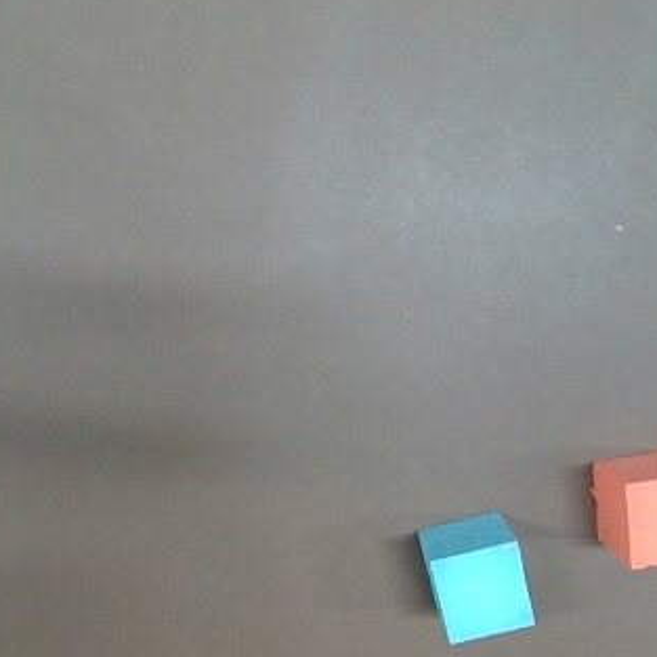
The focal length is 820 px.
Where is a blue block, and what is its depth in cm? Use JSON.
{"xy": [473, 559], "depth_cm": 52.1}
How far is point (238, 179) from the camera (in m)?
0.523
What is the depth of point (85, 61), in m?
0.505
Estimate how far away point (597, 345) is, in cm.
55.1
